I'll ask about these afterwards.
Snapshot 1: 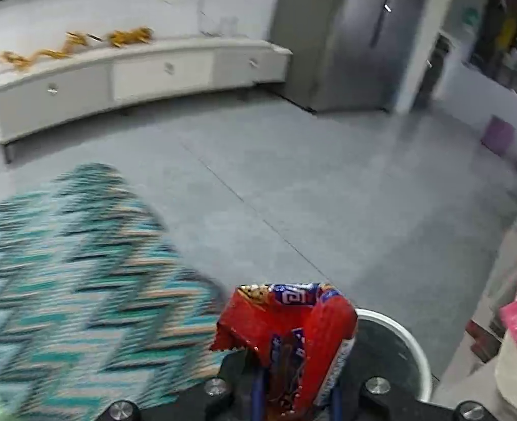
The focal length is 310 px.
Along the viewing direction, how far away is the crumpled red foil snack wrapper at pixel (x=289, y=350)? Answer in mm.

83 millimeters

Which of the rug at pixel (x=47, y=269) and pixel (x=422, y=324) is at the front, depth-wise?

The rug at pixel (x=47, y=269)

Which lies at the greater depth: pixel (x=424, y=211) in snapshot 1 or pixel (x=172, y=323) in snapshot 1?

Pixel (x=424, y=211) in snapshot 1

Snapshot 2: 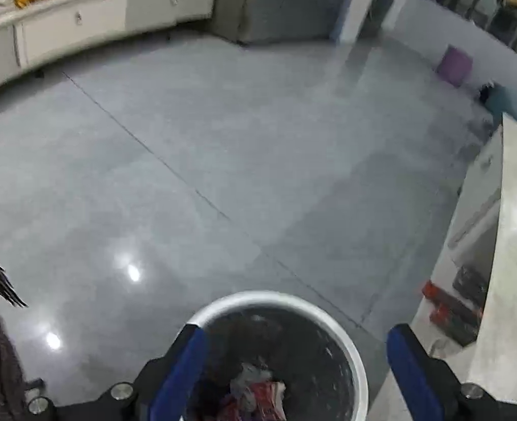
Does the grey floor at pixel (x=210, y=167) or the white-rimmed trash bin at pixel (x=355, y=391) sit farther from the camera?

The grey floor

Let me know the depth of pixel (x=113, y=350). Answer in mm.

543 millimeters

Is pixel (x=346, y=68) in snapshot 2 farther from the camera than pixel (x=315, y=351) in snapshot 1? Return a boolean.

True

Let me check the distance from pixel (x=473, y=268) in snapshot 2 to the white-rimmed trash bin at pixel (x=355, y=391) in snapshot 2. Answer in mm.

503 millimeters

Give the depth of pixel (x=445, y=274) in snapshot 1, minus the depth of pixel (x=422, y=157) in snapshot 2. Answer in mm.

-232 millimeters

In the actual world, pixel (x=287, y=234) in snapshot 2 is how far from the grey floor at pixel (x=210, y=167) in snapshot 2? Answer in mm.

319 millimeters

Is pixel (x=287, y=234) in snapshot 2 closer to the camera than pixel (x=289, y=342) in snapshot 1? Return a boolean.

False

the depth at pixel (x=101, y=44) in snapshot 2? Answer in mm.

1516 millimeters

